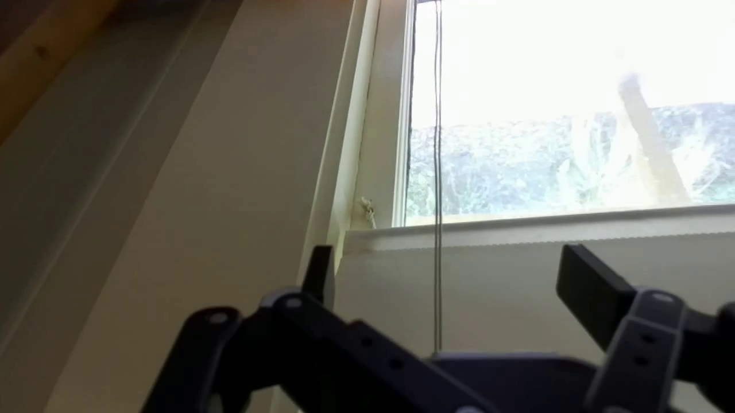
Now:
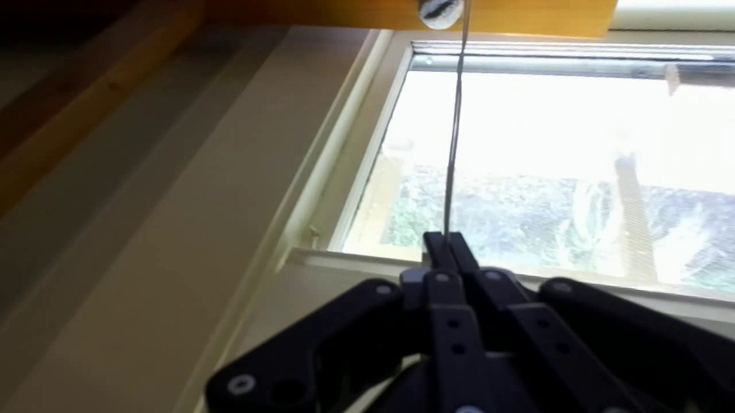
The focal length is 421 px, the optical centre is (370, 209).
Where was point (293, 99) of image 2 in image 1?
[293, 43]
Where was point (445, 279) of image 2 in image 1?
on the gripper
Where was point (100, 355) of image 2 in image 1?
out of view
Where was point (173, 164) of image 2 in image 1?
[151, 153]
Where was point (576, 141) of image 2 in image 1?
[649, 41]
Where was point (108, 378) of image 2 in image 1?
out of view
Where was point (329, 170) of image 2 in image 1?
[361, 125]
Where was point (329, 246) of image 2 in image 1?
[393, 222]
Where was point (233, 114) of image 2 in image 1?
[218, 76]
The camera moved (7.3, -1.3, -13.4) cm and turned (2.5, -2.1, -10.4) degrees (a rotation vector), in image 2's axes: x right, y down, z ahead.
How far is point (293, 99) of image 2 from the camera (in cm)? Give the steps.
Same point in image 1: (293, 43)
Lens distortion: small
Without the rotation = (293, 43) rotated by (-2.5, 2.1, 10.4) degrees = (339, 55)
Parallax in x = 339 - 293 = 46 px
Pixels from centre = 339 - 370 = -31 px
Depth = (focal length * move right - pixels from centre * move ahead) / parallax = (421 * 7.3 - (-31) * (-13.4)) / 46 = (3073.3 - 415.4) / 46 = 2657.9 / 46 = 57.8 cm
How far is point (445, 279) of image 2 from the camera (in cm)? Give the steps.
Same point in image 1: it moves with the camera, so can't triangulate
Depth ~ 12.7 cm
